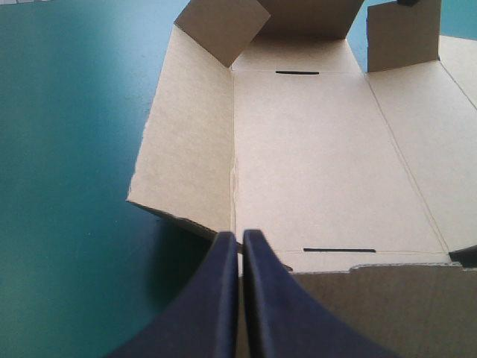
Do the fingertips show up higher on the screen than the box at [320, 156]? No
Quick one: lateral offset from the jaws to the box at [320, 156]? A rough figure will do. Right 4 inches
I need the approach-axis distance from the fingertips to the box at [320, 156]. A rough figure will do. 11 inches
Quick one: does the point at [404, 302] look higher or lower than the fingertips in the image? Lower
